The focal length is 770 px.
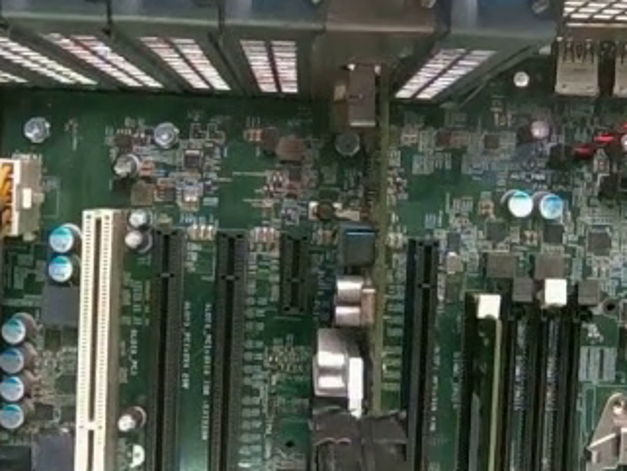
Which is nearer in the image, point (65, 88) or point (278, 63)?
point (278, 63)

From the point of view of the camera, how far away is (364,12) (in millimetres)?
137

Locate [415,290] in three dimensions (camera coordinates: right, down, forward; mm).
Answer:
(32, 17, 241)

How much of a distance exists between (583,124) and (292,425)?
0.444 feet

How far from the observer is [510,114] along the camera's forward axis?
247 mm

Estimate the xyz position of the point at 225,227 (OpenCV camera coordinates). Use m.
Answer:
(-0.028, -0.003, 0.249)

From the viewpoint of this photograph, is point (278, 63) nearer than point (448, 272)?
Yes

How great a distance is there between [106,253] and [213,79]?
6.5 cm

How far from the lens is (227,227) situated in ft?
0.816

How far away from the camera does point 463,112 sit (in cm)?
24.7

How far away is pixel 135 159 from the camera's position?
0.246 metres

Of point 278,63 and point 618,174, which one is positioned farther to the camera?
point 618,174

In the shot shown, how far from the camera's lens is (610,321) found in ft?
0.824

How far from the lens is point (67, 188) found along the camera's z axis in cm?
24.7

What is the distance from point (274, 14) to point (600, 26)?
0.115m

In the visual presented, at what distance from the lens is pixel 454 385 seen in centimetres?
25.2

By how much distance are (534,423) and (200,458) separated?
0.356 ft

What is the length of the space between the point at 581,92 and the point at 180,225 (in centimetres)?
13.1

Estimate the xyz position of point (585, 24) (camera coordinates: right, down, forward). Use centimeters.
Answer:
(7.5, -5.8, 21.0)

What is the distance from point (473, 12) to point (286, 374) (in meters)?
0.146

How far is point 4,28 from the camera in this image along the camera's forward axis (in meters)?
0.148
